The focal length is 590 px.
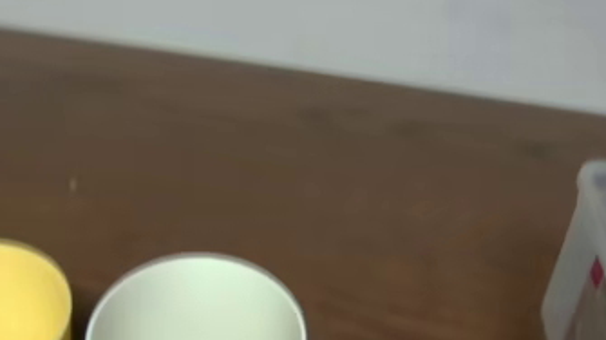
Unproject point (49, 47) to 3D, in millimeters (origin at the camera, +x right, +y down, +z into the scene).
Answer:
(-259, -124, 598)

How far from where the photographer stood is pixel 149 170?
0.432 m

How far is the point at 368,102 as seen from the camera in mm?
570

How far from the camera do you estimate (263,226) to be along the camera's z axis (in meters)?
0.391

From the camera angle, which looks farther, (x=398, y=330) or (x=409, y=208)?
(x=409, y=208)

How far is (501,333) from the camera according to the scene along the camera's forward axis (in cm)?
33.3

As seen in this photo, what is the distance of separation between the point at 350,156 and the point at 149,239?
0.183 metres

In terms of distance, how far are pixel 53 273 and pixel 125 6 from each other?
442 millimetres

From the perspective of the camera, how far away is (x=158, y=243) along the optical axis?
365mm

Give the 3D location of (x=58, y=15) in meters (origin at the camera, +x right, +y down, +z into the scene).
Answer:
(-0.257, -0.162, 0.617)

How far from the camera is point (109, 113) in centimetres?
49.6

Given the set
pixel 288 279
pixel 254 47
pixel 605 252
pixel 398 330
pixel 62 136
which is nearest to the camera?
pixel 605 252

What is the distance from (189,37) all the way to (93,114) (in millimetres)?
158

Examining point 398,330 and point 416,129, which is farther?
point 416,129

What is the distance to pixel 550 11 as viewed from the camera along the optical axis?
1.796 feet

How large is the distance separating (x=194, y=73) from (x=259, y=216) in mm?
233

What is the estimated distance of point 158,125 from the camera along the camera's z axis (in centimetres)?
48.7

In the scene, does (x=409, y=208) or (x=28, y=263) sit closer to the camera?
(x=28, y=263)

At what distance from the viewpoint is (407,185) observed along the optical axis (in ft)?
1.485

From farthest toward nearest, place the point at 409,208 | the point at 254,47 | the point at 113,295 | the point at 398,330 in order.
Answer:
the point at 254,47 > the point at 409,208 > the point at 398,330 > the point at 113,295

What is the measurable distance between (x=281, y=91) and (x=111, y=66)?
0.555 feet

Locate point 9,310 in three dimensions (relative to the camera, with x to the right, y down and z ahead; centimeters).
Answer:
(-12.0, 5.7, 23.8)

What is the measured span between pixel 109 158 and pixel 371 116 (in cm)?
23.6
